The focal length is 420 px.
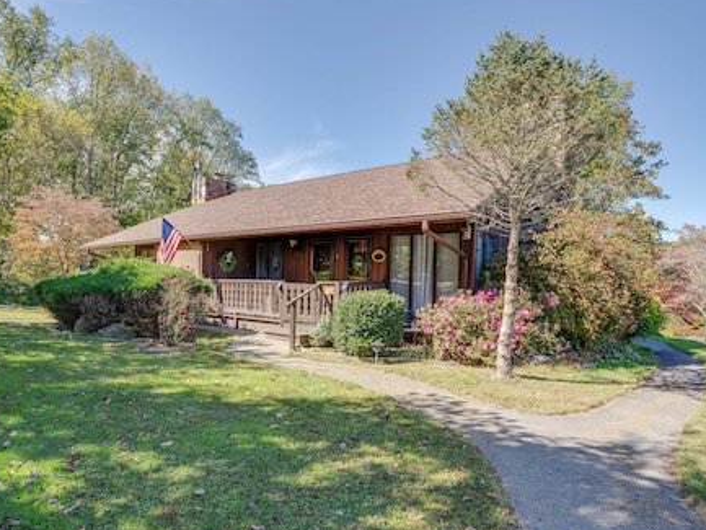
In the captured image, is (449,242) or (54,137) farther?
(54,137)

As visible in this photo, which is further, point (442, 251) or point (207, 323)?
point (207, 323)

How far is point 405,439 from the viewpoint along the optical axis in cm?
455

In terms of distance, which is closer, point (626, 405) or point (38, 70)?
point (626, 405)

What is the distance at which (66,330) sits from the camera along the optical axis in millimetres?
12048

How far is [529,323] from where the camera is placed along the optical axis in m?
8.79

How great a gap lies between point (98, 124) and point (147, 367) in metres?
29.7

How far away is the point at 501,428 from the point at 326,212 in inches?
344

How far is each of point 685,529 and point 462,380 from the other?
4.36m

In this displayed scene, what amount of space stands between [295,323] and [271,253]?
227 inches

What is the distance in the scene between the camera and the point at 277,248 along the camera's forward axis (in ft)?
49.9

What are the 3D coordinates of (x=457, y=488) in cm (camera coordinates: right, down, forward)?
(89, 189, 350)

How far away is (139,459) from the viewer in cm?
382

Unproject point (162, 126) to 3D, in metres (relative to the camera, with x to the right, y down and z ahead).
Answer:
(-14.93, -10.89, 34.32)

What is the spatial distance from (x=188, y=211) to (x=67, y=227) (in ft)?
23.6

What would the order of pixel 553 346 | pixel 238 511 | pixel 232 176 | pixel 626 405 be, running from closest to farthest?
pixel 238 511 < pixel 626 405 < pixel 553 346 < pixel 232 176

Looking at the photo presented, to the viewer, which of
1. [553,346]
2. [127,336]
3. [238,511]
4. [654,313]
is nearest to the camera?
[238,511]

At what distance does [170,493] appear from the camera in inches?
128

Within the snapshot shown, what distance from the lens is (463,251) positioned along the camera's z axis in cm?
1032

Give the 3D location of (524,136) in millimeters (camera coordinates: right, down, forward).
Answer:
(2897, -2159, 7022)

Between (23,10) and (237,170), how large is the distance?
17.2 m

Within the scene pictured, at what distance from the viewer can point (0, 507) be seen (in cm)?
298

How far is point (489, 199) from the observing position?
27.5ft
